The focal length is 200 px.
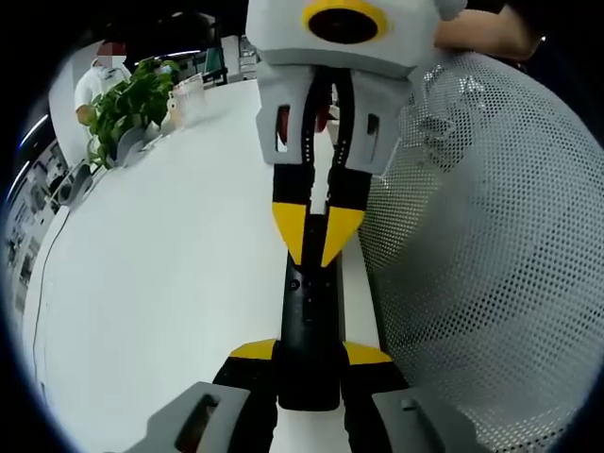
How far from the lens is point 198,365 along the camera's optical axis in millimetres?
109

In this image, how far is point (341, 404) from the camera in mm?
99

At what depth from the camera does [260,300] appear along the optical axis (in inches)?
5.62

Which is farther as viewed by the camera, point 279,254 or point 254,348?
point 279,254

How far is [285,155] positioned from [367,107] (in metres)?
0.051

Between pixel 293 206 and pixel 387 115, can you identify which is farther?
pixel 293 206

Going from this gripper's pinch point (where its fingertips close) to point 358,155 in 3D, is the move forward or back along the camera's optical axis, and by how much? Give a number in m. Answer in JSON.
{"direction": "back", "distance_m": 0.025}

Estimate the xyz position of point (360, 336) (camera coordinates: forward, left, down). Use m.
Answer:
(0.127, -0.034, 0.064)

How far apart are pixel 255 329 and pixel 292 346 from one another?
1.30 inches

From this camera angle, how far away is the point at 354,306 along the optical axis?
0.141m

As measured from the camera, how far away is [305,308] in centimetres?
12.5

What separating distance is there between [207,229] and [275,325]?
12.0cm

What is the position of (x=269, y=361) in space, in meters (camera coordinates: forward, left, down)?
(0.080, 0.020, 0.055)

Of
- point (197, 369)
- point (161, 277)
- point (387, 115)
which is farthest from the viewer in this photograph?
point (161, 277)

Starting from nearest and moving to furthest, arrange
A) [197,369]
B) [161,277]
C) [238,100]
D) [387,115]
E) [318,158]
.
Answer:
[387,115] < [197,369] < [161,277] < [318,158] < [238,100]

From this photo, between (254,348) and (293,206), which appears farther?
(293,206)

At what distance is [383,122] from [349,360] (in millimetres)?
121

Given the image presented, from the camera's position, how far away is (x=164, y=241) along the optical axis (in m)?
0.174

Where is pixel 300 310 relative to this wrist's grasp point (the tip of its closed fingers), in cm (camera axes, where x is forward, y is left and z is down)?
(0.0, 0.5, -0.8)

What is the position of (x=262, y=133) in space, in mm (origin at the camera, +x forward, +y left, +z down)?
(95, 28, -61)

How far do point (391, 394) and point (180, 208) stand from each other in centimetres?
26.2

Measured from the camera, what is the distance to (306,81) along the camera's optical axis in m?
0.075

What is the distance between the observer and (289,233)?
0.122 meters

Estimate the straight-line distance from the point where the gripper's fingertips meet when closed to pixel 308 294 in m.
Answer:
0.018

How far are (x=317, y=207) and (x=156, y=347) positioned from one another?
20.5 centimetres

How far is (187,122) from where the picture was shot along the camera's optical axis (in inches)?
14.59

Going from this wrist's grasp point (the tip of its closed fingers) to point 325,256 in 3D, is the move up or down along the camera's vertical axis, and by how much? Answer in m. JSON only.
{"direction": "up", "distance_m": 0.043}
